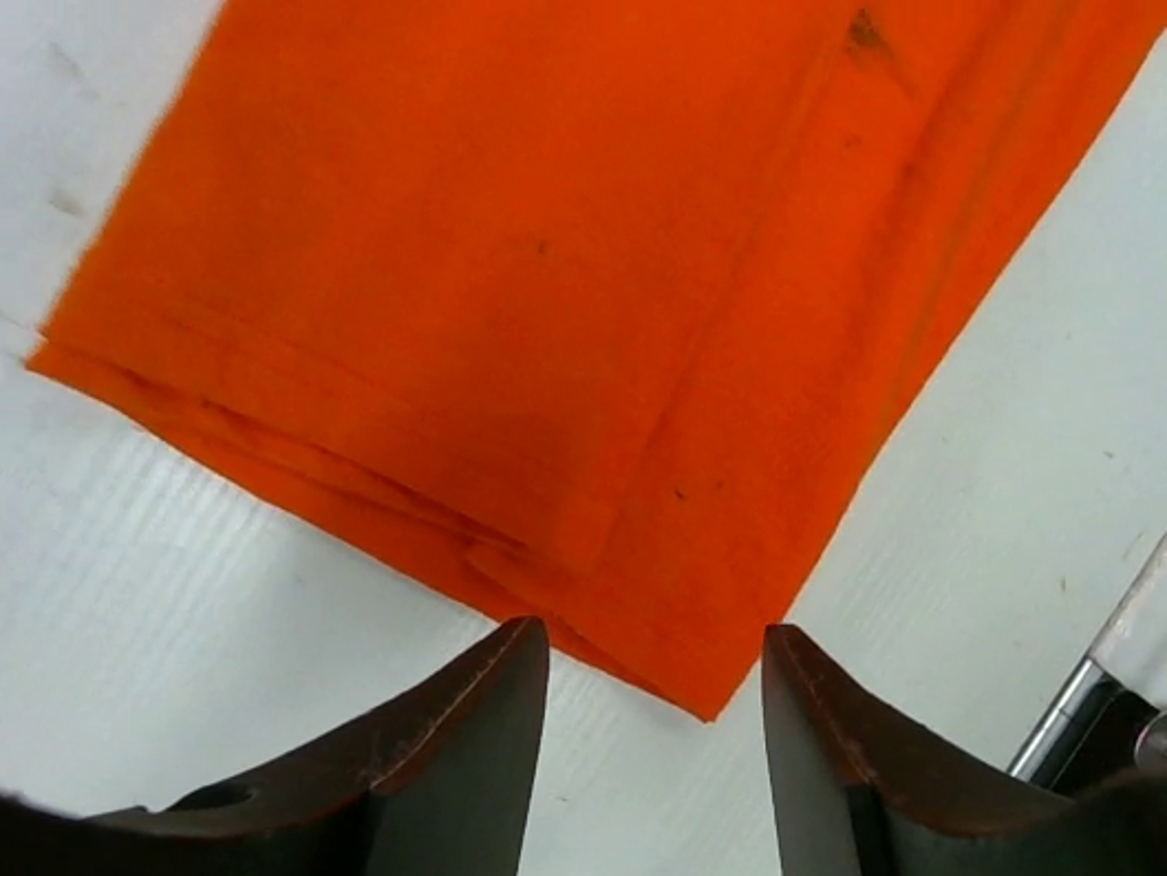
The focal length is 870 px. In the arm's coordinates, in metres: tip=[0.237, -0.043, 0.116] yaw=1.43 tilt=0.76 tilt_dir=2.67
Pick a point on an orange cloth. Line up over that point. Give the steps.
Orange cloth: at (559, 298)
Spot straight below the gripper: (569, 550)
Gap right in the image: about 0.000 m
Gap up in the image: about 0.068 m
Image right, in the arm's axes = (cos(yaw), sin(yaw)) = (cos(1.43), sin(1.43)) = (0.140, 0.990)
Image up, in the arm's axes = (-sin(yaw), cos(yaw)) = (-0.990, 0.140)
Move = gap right * image right + gap up * image up = 0.000 * (0.140, 0.990) + 0.068 * (-0.990, 0.140) = (-0.067, 0.010) m
New position = tip + move = (0.237, -0.043) + (-0.067, 0.010) = (0.170, -0.033) m
Distance to move = sqrt((-0.067)^2 + 0.010^2) = 0.068 m
Lined up before the move (within 0.02 m)? 0.068 >= 0.02, so no
